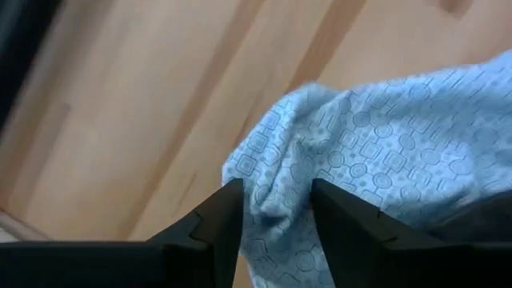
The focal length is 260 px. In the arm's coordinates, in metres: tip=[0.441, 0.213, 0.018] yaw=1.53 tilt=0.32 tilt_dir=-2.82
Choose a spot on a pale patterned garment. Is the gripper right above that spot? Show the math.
Pale patterned garment: at (404, 139)
Going straight down, the gripper lands at: (281, 191)
Offset right in the image ≈ 0.049 m
Offset up in the image ≈ 0.022 m
Image right, in the arm's axes = (cos(yaw), sin(yaw)) = (cos(1.53), sin(1.53)) = (0.041, 0.999)
Image up, in the arm's axes = (-sin(yaw), cos(yaw)) = (-0.999, 0.041)
Move = offset right * image right + offset up * image up = 0.049 * (0.041, 0.999) + 0.022 * (-0.999, 0.041) = (-0.020, 0.050) m
Goal = tip + move = (0.441, 0.213) + (-0.020, 0.050) = (0.421, 0.263) m
Distance to move = sqrt((-0.020)^2 + 0.050^2) = 0.054 m
Lined up (within 0.02 m)? 0.054 >= 0.02, so no
